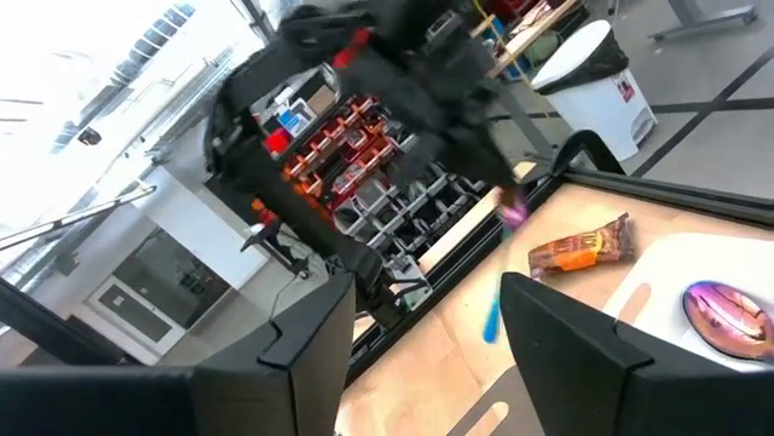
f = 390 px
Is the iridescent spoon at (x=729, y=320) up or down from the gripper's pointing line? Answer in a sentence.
In the end effector's frame, pointing straight at the iridescent spoon at (x=729, y=320) requires the gripper to move down.
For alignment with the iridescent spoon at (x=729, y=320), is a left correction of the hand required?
no
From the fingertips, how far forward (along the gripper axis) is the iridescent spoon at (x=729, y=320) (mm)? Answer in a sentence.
The approach-axis offset between the TCP and the iridescent spoon at (x=729, y=320) is 152 millimeters.
